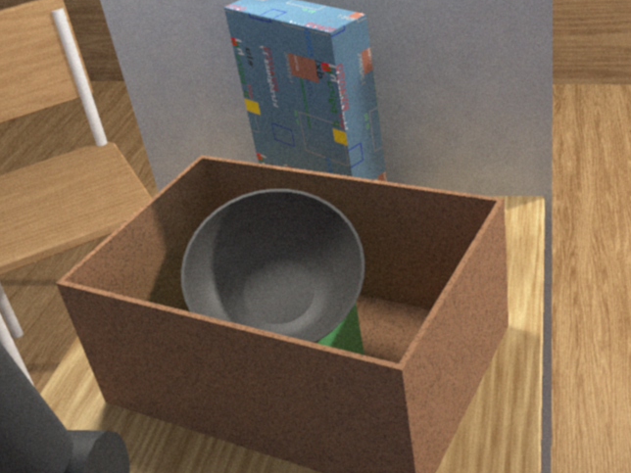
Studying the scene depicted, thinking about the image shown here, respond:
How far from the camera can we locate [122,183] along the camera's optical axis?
202.2 centimetres

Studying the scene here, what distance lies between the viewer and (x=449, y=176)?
1.173 metres

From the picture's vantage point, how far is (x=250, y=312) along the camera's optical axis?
0.912 m

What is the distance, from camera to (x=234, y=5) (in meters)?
1.043

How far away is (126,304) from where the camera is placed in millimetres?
822

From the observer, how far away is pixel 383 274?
1.000m

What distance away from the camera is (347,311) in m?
0.840

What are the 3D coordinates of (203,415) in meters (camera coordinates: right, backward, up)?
(-0.114, -0.874, -0.183)

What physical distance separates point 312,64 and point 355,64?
1.95 inches

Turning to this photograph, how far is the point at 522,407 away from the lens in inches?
33.70

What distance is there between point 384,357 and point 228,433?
0.627ft

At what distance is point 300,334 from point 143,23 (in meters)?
0.509

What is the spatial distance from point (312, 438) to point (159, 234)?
12.53 inches

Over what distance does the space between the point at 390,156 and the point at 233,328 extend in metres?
0.488

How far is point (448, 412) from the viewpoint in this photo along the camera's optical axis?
0.812m

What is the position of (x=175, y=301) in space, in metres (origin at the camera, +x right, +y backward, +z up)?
(-0.168, -1.034, -0.078)

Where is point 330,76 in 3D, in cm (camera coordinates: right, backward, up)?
(1.7, -96.2, 18.0)

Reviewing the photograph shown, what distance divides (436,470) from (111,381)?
360 millimetres
